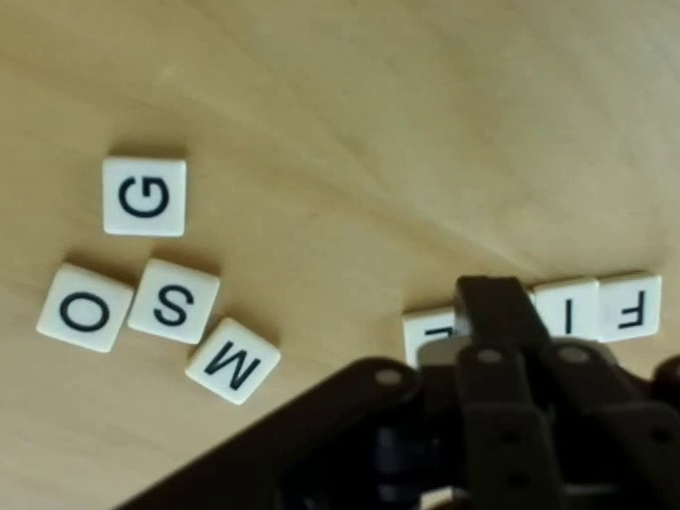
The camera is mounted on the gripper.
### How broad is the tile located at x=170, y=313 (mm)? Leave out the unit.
19

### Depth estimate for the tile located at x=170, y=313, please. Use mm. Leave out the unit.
182

